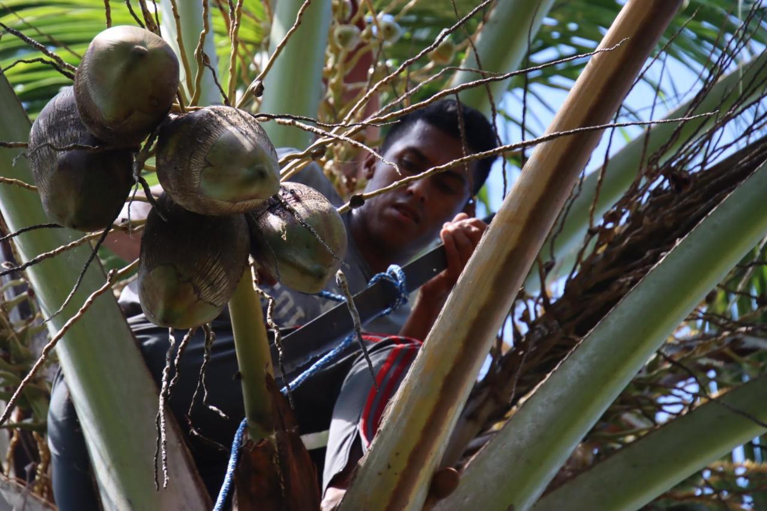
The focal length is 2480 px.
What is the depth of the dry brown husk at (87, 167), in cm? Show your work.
Endpoints: (71, 86), (71, 228)
Physical size ≈ 21.8 cm
Size in the image = 228 - 86 = 142 px
Distance = focal length · physical size / size in the image = 2480 · 21.8 / 142 = 380.7 cm
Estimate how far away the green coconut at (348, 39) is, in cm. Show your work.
Endpoints: (333, 35), (361, 35)
Physical size ≈ 8.3 cm
Size in the image = 361 - 333 = 28 px
Distance = focal length · physical size / size in the image = 2480 · 8.3 / 28 = 735.1 cm
